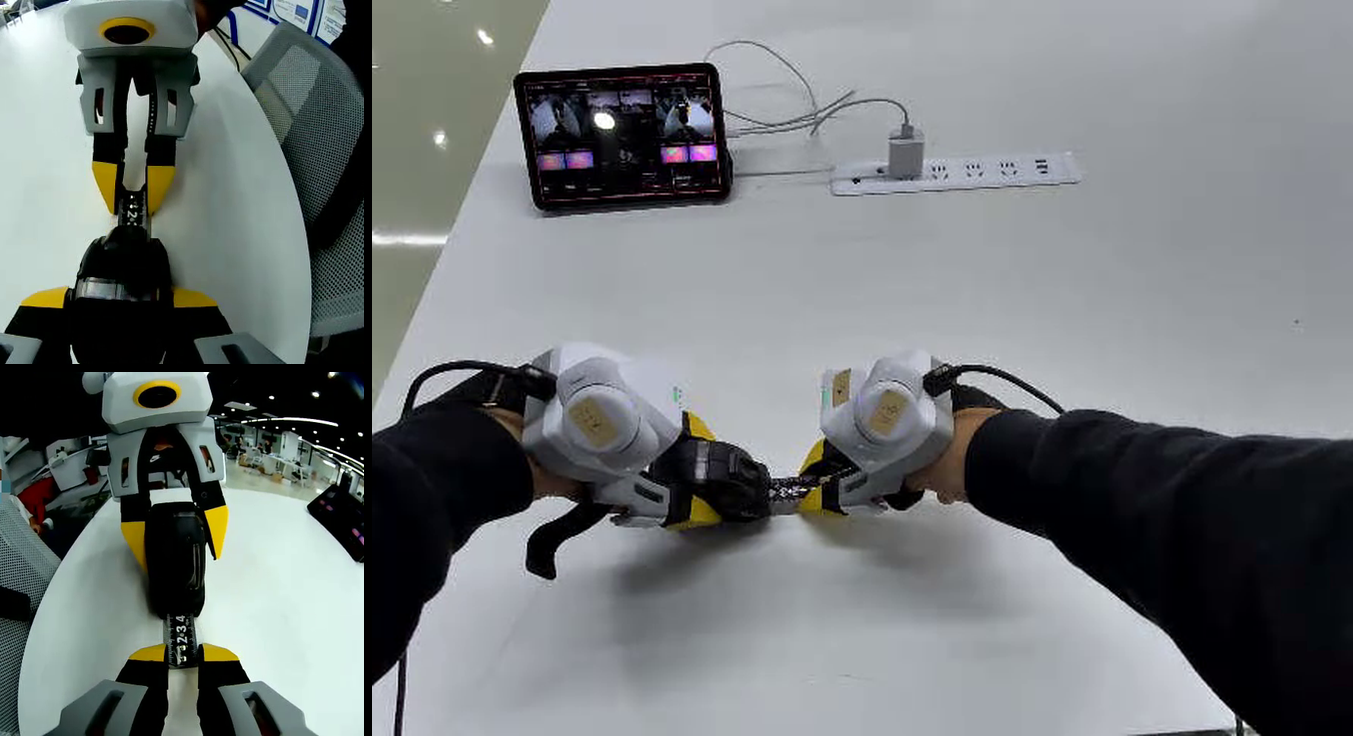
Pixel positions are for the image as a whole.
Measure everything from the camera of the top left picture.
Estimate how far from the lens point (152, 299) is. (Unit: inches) 3.0 inches
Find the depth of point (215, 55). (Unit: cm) 40.7 centimetres
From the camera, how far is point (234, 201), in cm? 21.3 centimetres
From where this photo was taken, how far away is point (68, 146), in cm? 20.8 centimetres
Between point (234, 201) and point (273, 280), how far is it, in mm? 93 millimetres
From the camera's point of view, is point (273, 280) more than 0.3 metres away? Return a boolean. false
